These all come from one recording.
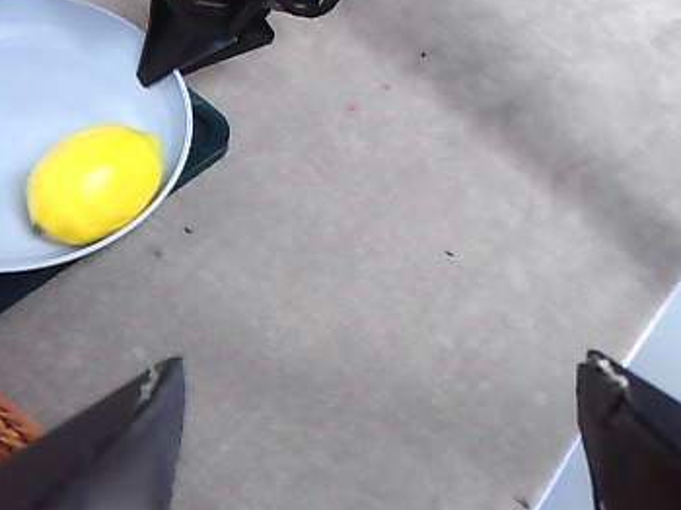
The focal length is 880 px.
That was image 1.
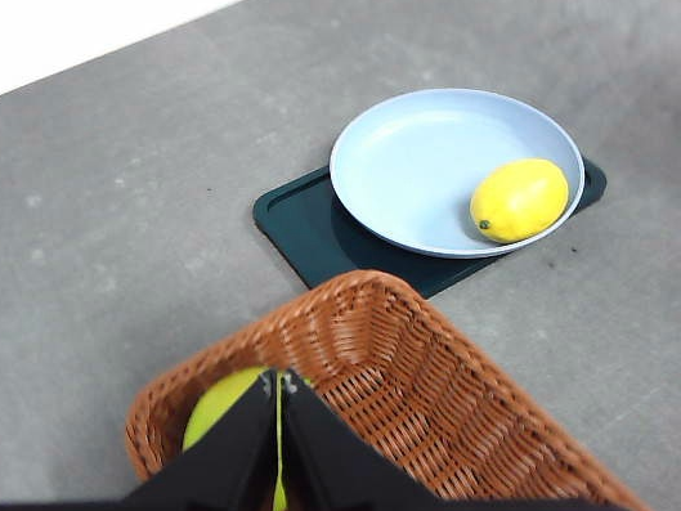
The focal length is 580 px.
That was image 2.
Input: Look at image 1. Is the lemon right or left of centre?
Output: left
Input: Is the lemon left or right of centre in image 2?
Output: right
